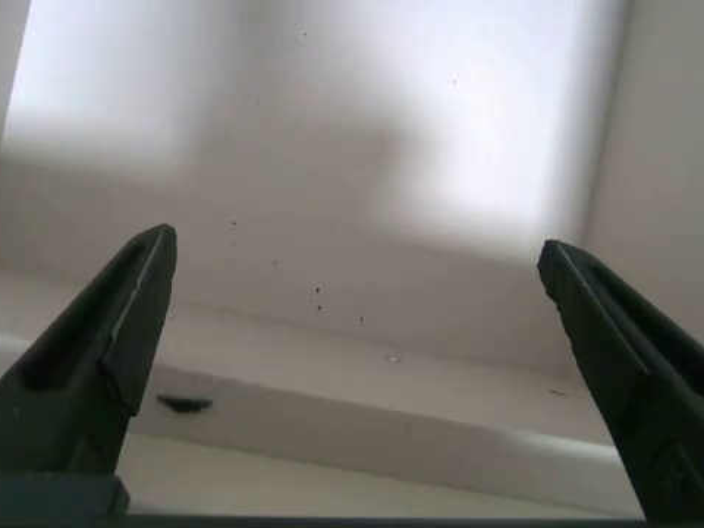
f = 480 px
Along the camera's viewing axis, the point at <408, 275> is 10.8 inches out.
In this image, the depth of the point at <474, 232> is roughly 10.9 inches.
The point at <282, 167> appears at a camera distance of 10.4 inches.
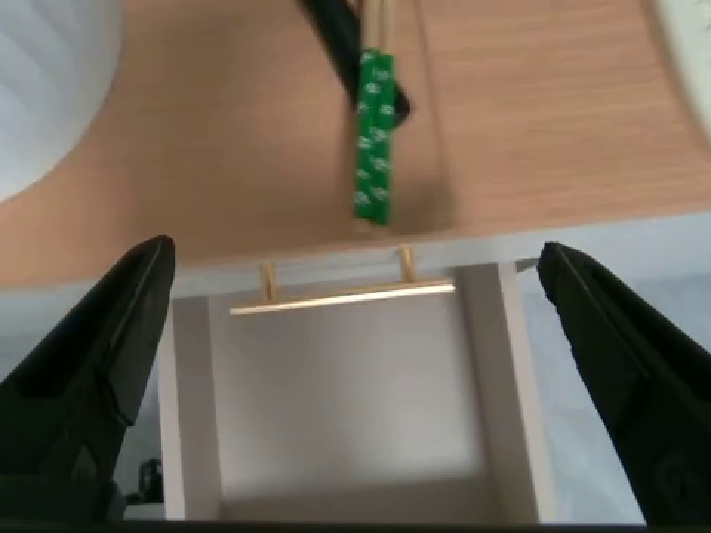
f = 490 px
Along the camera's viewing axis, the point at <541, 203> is 8.5 inches out.
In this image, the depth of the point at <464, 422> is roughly 23.0 inches.
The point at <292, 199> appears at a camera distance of 8.3 inches.
